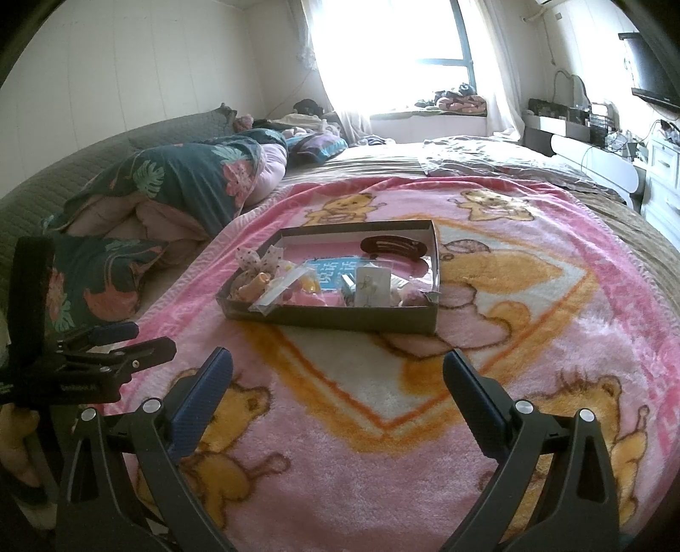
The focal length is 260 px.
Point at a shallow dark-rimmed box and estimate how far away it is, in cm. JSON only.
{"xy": [395, 319], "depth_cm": 27.2}
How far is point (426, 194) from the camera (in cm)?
63.2
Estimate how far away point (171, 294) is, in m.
0.461
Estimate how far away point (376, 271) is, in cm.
29.3
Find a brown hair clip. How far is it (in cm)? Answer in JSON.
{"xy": [376, 246], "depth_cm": 42.9}
